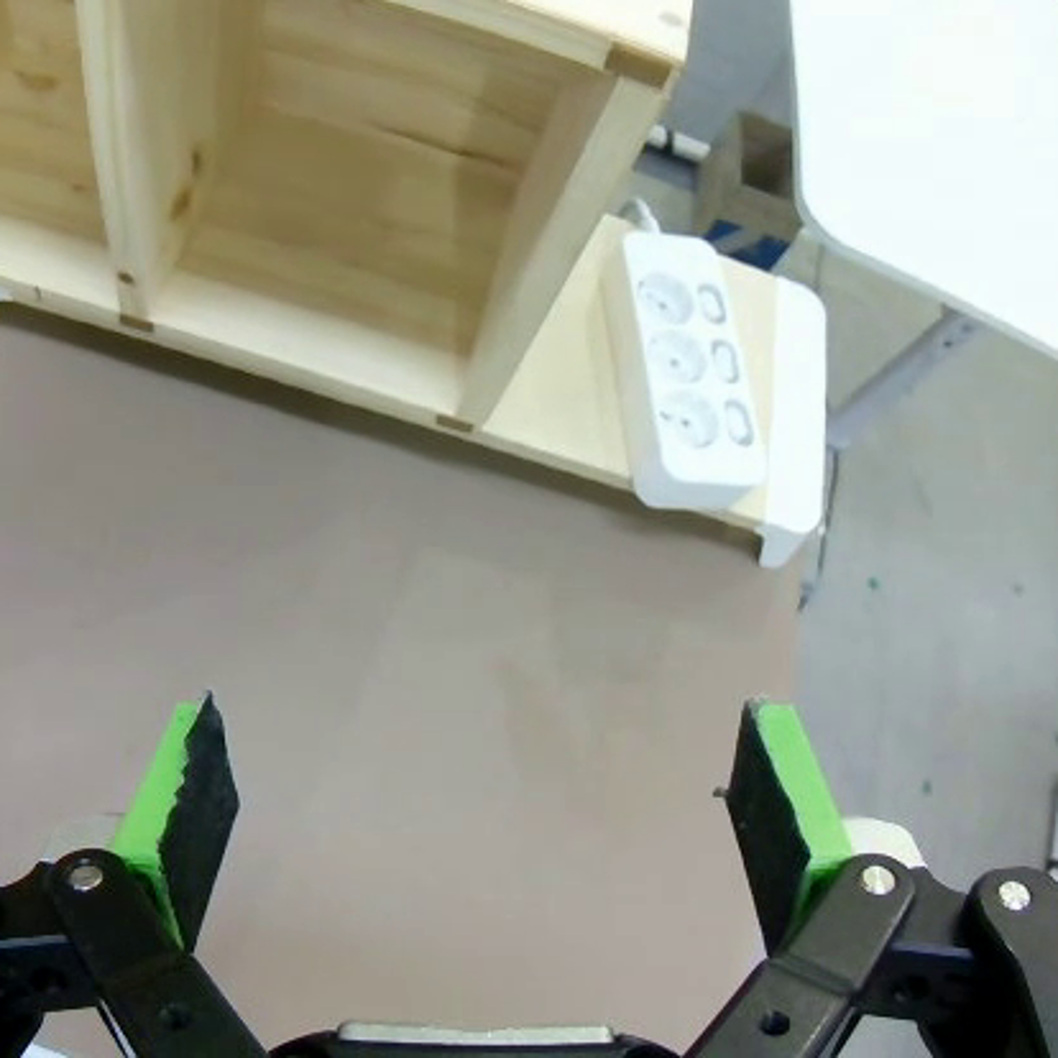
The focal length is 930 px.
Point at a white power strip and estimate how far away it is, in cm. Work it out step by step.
Location: (678, 353)
Endpoints: (619, 380), (743, 360)
Size in pixels = sqrt((743 - 619)**2 + (380 - 360)**2) = 126 px
Real size ~ 7.9 cm
Distance from the camera = focal length * real size / size in pixels = 930 * 7.9 / 126 = 58.3 cm
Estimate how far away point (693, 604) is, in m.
0.575
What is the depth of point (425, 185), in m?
0.573
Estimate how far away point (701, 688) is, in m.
0.553
